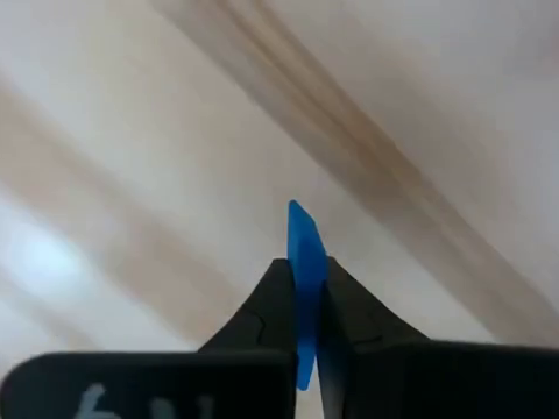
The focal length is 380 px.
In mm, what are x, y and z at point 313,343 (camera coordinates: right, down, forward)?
(8, 32, 89)

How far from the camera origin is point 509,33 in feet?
0.314

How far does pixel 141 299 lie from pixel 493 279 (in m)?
0.126

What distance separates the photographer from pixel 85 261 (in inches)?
5.68

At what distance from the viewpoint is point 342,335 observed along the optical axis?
6.9 centimetres

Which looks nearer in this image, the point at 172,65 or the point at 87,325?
the point at 172,65

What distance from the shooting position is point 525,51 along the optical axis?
97 millimetres

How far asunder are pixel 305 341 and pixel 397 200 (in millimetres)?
53

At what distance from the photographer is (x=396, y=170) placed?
4.46 inches

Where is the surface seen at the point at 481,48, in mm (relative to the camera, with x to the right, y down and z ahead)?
(51, -41, 98)

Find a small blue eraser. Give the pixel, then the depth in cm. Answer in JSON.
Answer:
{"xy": [303, 238], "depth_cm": 8.9}

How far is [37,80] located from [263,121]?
0.245 ft

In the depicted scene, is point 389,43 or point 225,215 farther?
point 225,215

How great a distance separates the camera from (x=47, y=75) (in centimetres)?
11.5

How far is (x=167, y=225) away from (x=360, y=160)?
69mm

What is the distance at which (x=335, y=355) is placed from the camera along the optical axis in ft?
0.240

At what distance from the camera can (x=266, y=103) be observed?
0.110 m

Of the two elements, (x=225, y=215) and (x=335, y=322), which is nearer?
(x=335, y=322)
